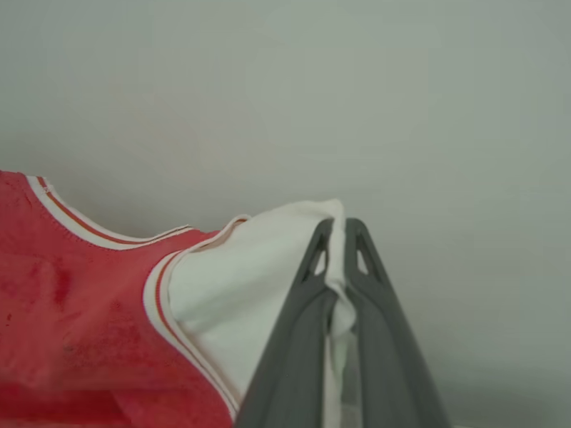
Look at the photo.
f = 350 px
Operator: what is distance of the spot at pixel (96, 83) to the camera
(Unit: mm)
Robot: Depth: 280 mm.
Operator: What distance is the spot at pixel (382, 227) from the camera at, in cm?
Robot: Depth: 30.4 cm.
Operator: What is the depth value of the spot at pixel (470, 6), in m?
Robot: About 0.191 m from the camera.
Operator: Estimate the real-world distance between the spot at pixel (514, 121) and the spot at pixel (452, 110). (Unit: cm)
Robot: About 4.4 cm.
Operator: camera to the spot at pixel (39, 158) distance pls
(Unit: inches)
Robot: 13.4 in from the camera.
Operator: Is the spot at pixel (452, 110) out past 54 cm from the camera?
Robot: no
